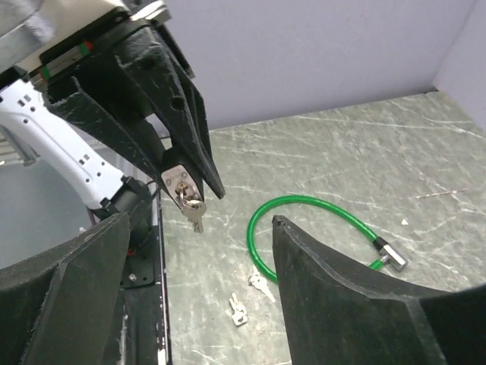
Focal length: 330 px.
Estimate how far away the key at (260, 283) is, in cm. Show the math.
Actual size ≈ 5.0 cm
Edge pixels: (251, 275), (274, 297)
Size in the image = √((274 − 251)² + (297 − 275)²) = 32 px
Distance = focal length × actual size ÷ size in the image = 330 × 5.0 ÷ 32 = 51.6 cm
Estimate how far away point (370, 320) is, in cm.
5.6
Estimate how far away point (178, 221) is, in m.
0.63
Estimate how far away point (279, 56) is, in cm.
70.0
